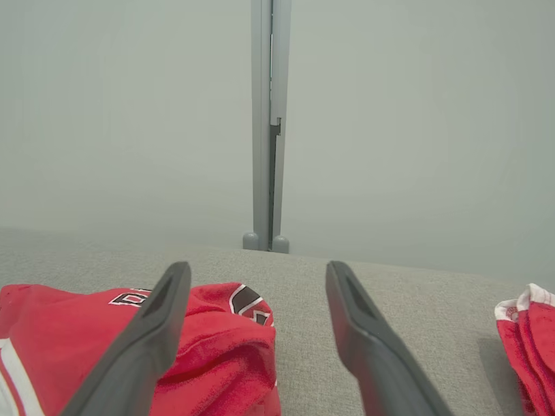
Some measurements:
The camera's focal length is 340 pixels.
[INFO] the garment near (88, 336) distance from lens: 19 centimetres
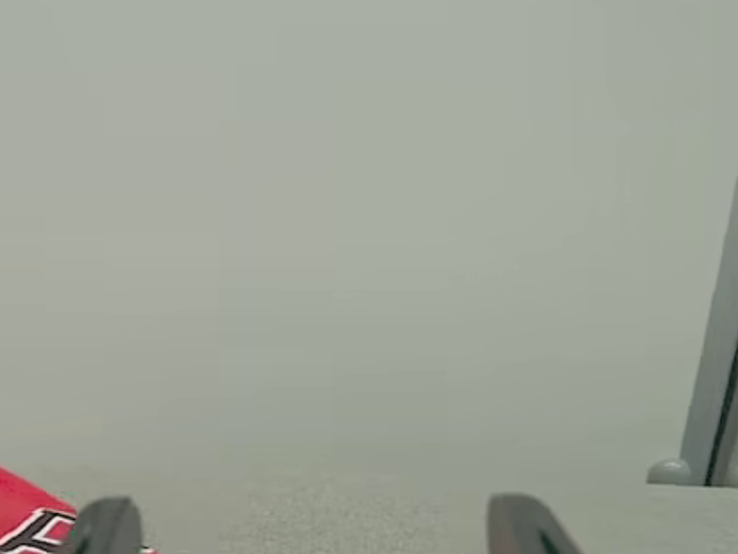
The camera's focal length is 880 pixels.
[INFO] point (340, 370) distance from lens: 84 centimetres
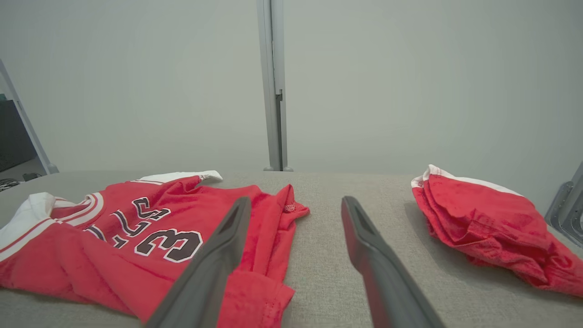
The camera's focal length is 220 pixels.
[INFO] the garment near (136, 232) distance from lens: 29 centimetres
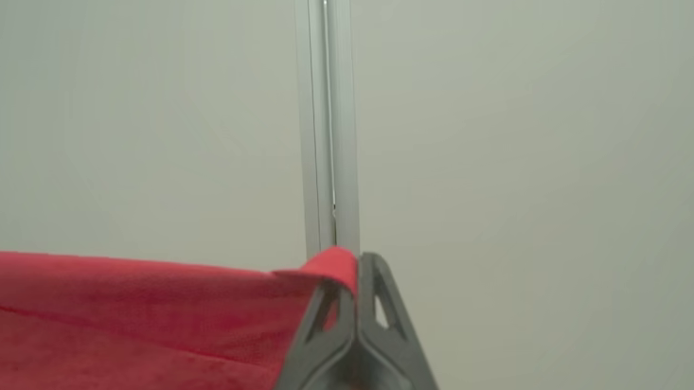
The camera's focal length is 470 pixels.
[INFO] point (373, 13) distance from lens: 61 centimetres
